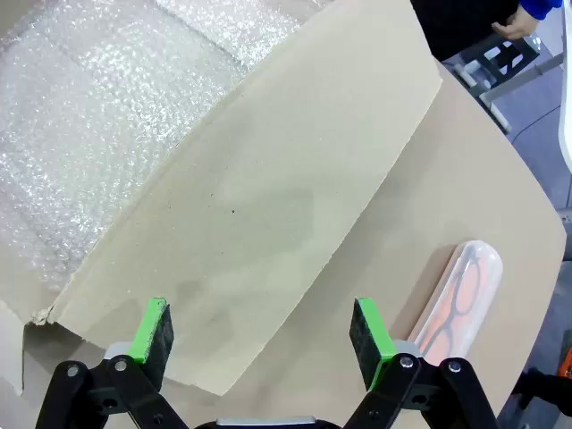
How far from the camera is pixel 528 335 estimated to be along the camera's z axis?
0.317 m

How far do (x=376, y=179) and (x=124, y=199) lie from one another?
18.7cm

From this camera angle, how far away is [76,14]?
0.706 ft

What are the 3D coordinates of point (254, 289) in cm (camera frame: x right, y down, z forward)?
(-1.9, 4.0, 18.9)

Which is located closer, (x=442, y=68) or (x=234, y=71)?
(x=234, y=71)

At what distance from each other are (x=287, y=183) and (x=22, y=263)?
0.165 m

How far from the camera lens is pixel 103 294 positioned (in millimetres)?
133

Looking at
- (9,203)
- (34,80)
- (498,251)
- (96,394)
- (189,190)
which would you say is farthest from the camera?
(498,251)

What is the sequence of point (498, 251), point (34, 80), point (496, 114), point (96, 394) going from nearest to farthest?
1. point (96, 394)
2. point (34, 80)
3. point (498, 251)
4. point (496, 114)

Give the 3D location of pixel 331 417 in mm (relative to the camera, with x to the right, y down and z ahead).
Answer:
(39, 171, 245)

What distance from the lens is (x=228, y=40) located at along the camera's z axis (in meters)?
0.248

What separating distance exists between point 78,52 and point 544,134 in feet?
7.599

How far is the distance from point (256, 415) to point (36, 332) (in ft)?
0.629

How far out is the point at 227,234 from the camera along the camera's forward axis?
16.8 centimetres

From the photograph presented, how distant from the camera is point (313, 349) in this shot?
0.247m

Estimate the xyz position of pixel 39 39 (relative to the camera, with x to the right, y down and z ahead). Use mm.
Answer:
(-231, -170, 204)

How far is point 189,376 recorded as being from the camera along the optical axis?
0.580 feet

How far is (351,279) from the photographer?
0.261m

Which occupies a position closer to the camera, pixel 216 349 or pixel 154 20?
pixel 216 349

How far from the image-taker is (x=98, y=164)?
8.46 inches

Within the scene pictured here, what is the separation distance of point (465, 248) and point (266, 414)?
0.800 feet

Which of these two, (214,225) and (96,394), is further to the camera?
(214,225)

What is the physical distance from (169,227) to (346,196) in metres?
0.120
